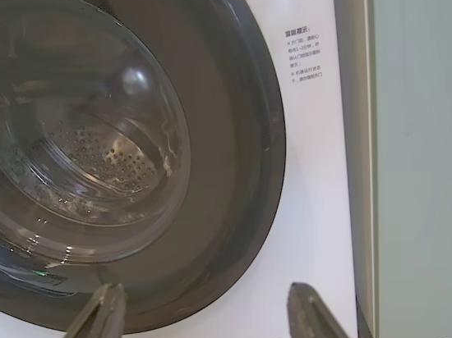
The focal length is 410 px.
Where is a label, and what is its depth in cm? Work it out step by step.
Position in the image: (300, 38)
Endpoints: (301, 27), (308, 80)
Apparent size = √((308 − 301)² + (80 − 27)²) = 53 px
Actual size ≈ 4.9 cm
Depth = focal length × actual size / apparent size = 410 × 4.9 / 53 = 37.9 cm
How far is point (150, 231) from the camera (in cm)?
49.6
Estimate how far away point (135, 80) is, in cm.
41.7
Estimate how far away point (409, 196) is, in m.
0.469
